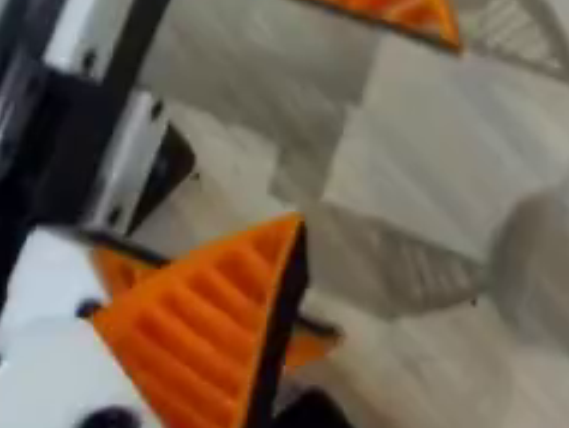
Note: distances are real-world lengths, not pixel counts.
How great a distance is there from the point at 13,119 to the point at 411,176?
208 mm

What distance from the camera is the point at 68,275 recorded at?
277 millimetres

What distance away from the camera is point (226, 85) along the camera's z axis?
0.47m

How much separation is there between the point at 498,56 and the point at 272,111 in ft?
0.40

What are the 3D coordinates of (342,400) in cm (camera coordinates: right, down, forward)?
(3.0, 9.6, 45.8)

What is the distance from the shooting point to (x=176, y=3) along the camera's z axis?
47.2 cm

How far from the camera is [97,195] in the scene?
29.5 cm

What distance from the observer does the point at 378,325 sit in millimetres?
443

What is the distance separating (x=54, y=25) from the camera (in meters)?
0.26

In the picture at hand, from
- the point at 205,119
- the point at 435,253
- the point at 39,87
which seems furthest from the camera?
the point at 205,119

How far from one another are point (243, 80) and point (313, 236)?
3.46 inches

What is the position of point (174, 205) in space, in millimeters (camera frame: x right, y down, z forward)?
(-57, -5, 489)

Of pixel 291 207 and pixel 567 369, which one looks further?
pixel 291 207

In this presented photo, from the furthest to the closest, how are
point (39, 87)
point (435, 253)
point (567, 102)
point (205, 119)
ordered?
1. point (205, 119)
2. point (435, 253)
3. point (567, 102)
4. point (39, 87)

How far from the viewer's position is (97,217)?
0.30 metres

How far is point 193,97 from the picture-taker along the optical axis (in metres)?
0.47

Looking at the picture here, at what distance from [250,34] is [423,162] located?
112 mm

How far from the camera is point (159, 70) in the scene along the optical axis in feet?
1.58

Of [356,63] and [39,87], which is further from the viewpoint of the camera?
[356,63]

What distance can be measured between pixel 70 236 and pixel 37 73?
0.160 ft

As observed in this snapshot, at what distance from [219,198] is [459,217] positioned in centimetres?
13.1

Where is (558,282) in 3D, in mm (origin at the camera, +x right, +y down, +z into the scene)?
(128, 33, 398)

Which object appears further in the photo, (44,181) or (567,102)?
(567,102)
